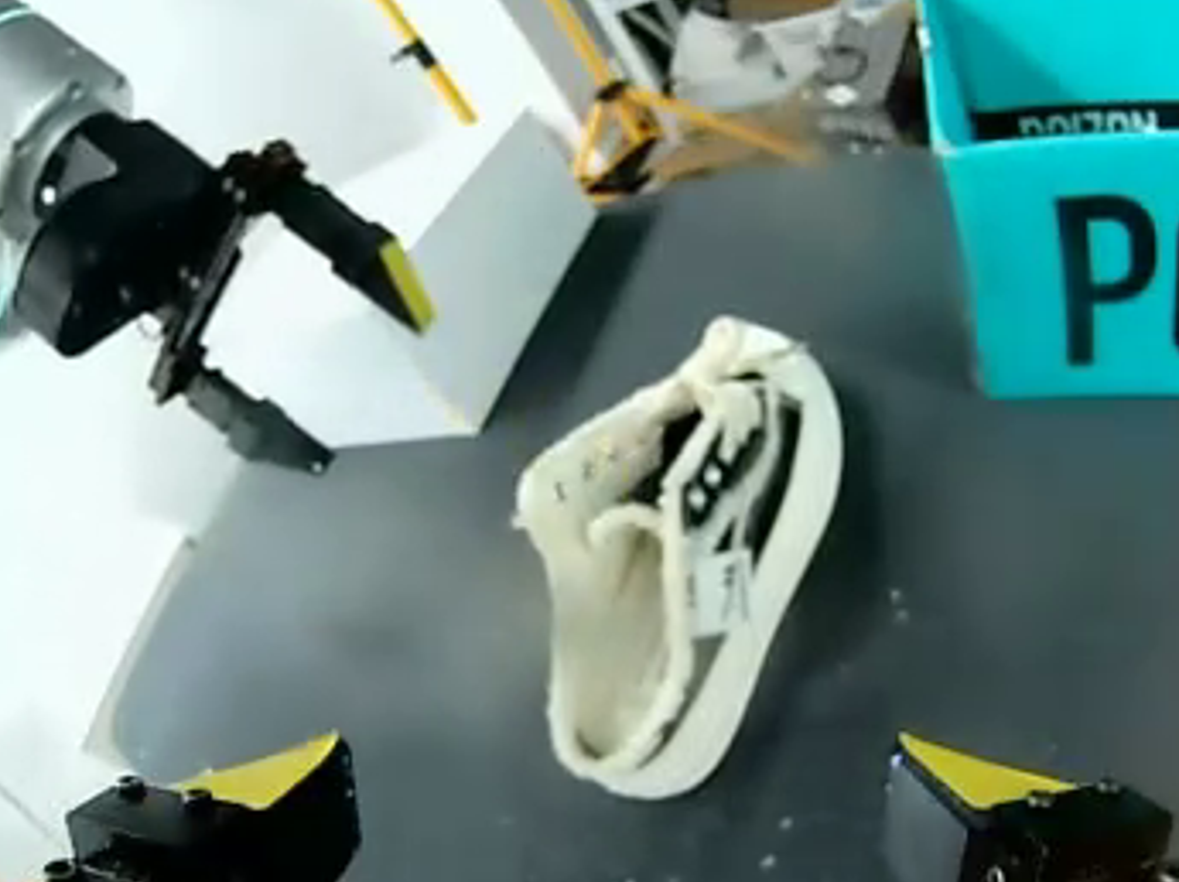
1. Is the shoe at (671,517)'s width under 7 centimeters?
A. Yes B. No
B
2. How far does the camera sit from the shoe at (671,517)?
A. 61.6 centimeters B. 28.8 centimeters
B
